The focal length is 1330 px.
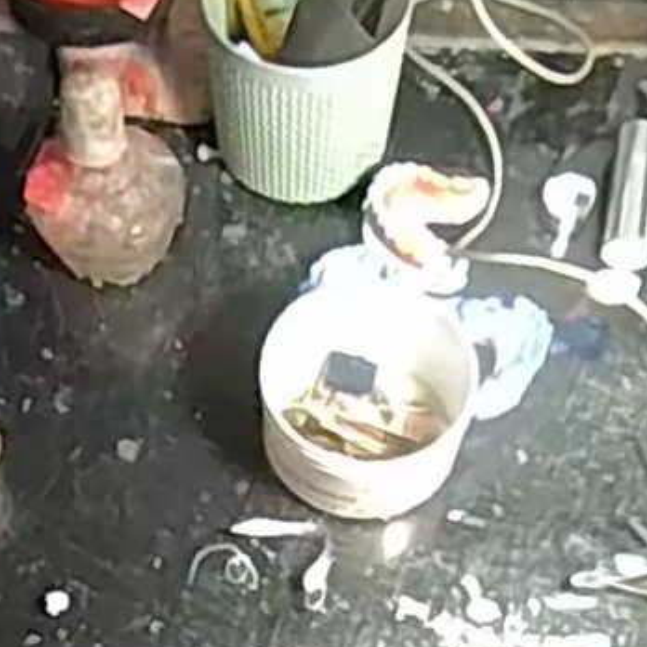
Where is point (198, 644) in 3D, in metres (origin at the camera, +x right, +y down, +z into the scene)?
(-0.055, 0.141, 0.575)

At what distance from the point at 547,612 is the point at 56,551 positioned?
221 millimetres

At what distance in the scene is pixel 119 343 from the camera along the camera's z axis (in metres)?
0.66

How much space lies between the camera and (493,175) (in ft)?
2.31

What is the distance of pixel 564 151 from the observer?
726 mm

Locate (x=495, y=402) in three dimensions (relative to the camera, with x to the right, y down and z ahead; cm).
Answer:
(8.1, 3.8, 64.0)

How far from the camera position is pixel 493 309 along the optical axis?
65.3 centimetres

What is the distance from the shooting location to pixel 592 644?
0.54 metres

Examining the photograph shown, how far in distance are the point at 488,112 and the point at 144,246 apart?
0.21 meters

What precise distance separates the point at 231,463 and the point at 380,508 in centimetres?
7.5

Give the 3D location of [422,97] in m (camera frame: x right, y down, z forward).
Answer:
(0.053, -0.122, 0.743)

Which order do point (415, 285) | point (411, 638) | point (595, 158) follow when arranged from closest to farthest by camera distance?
point (411, 638)
point (415, 285)
point (595, 158)

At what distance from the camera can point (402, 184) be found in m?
0.67

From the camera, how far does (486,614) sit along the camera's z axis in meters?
0.59

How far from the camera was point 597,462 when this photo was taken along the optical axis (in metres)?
0.63

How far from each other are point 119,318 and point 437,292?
0.16 metres

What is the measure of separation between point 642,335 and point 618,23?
0.22 metres

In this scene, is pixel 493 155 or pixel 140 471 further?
pixel 493 155

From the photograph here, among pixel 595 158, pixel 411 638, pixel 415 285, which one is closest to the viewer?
pixel 411 638

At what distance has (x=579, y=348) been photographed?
656 millimetres

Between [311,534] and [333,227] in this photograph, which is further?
[333,227]

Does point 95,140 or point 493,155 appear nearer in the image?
point 95,140
